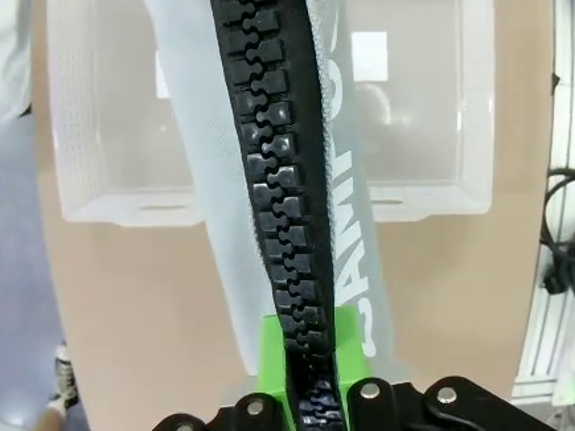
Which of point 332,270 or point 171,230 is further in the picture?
point 171,230

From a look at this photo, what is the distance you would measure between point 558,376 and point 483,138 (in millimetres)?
484

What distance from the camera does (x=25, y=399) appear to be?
1.757 meters

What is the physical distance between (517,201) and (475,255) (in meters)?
0.078

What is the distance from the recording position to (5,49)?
478 millimetres

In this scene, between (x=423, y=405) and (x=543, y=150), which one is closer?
(x=423, y=405)

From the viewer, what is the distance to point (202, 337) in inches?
21.50

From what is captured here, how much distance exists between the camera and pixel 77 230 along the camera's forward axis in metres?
0.524

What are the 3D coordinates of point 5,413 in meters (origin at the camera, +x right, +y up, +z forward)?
(-1.295, -0.912, 1.811)

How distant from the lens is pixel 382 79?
0.467 meters

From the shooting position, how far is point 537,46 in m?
0.450

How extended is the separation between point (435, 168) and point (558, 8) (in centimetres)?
30.0

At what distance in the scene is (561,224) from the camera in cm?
60.5

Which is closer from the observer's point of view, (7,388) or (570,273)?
(570,273)

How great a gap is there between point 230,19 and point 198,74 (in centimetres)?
5.5

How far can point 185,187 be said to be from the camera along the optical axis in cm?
50.5

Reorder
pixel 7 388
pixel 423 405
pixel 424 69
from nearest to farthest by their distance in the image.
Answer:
pixel 423 405 < pixel 424 69 < pixel 7 388

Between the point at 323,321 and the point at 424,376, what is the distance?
0.475m

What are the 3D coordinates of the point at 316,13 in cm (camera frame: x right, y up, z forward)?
(0.9, 6.1, 13.7)

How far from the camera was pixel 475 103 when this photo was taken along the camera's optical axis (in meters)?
0.418

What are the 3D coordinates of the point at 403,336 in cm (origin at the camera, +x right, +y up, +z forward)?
(13.6, -14.2, 53.9)

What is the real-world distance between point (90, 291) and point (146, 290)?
0.240ft

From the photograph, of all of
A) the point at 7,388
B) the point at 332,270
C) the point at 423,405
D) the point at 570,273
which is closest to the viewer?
the point at 423,405
